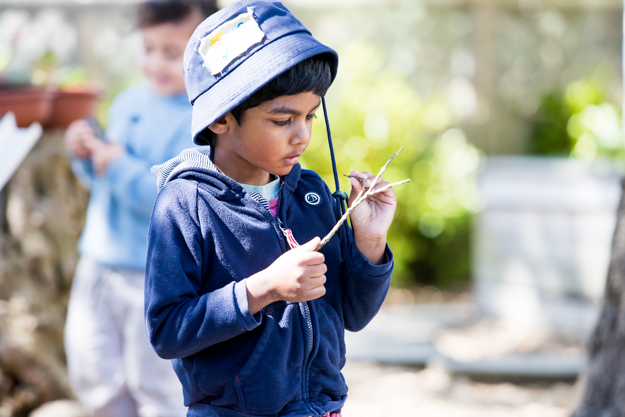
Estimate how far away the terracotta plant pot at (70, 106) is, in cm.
653.1
